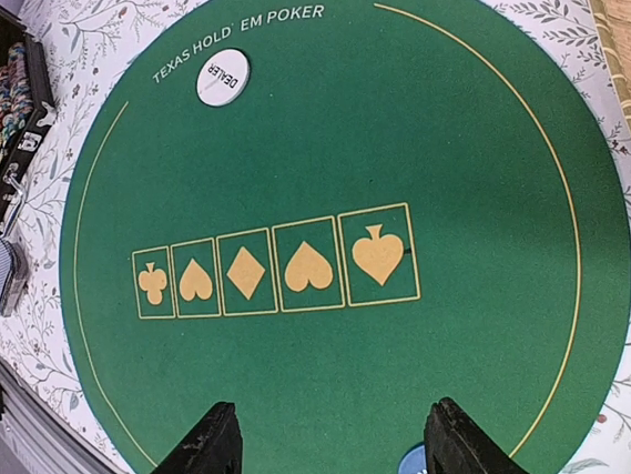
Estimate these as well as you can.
<question>What is the distance between the camera and the point at column 398, row 184 in millimeters? Digits only.</question>
<answer>214</answer>
<question>is the camera less than 300 mm away from the point at column 614, row 269
Answer yes or no.</question>
<answer>yes</answer>
<question>checking depth order, the point at column 8, row 313 or the point at column 573, row 218 nearer the camera?</question>
<answer>point at column 573, row 218</answer>
